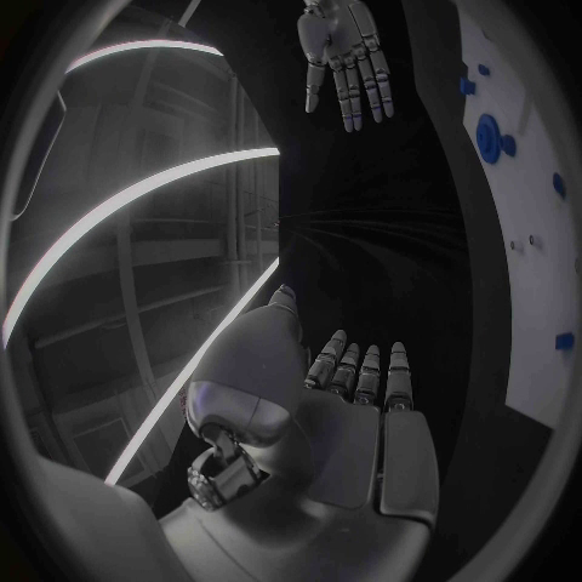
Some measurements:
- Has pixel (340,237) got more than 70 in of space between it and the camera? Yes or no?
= no
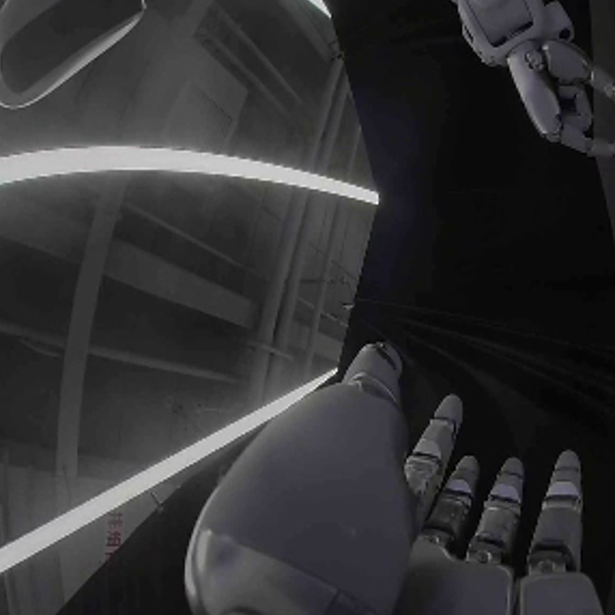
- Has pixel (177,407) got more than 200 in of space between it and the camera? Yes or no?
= no
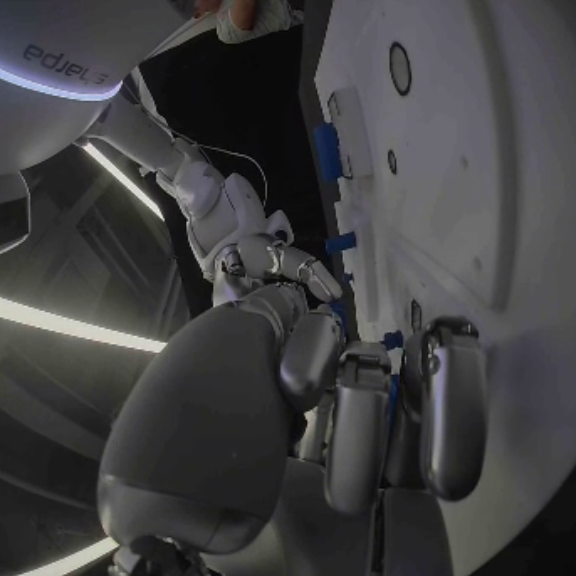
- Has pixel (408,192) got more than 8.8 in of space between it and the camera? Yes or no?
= no
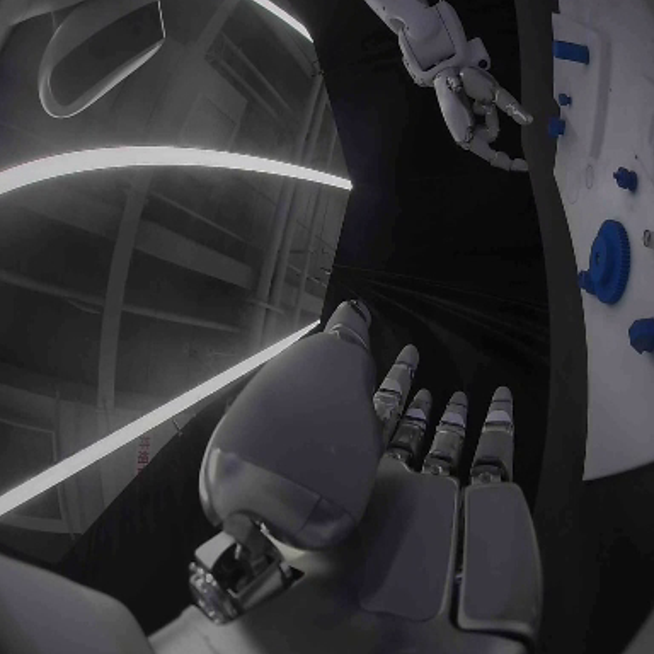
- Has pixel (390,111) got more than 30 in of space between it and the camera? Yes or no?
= yes
